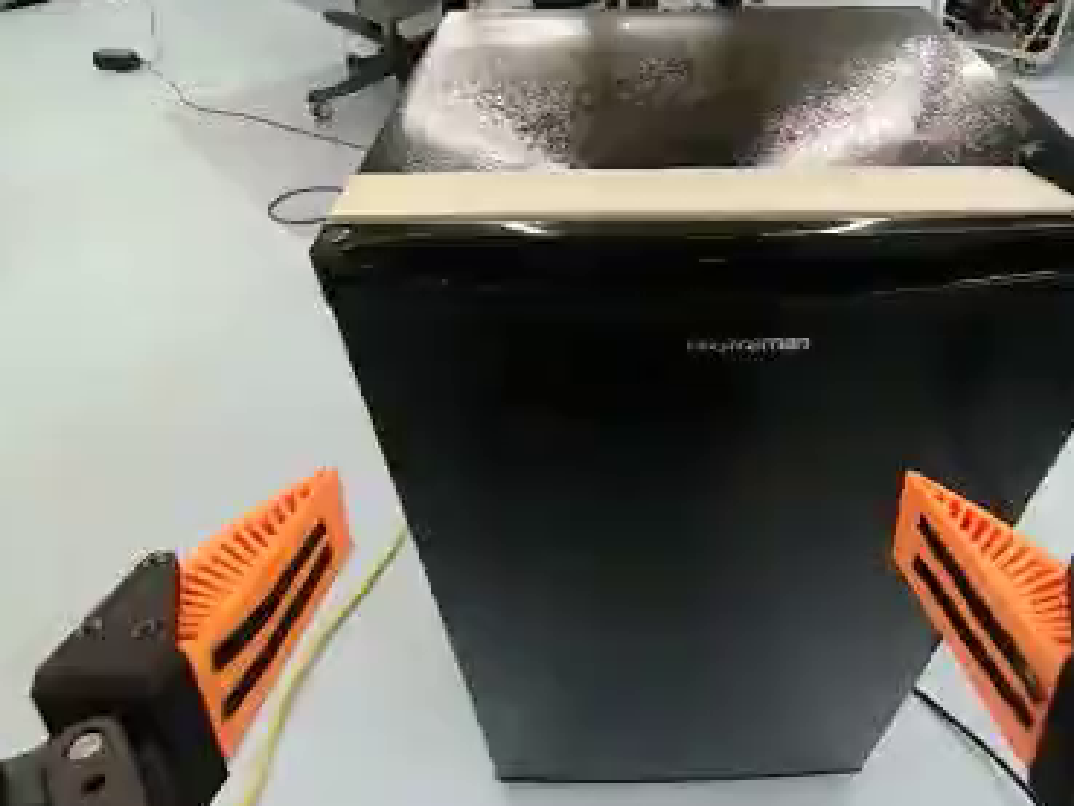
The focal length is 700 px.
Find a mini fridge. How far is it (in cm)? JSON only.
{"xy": [682, 277], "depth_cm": 38.0}
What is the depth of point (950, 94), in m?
0.51
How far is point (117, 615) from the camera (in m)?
0.12
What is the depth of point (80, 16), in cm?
344.2
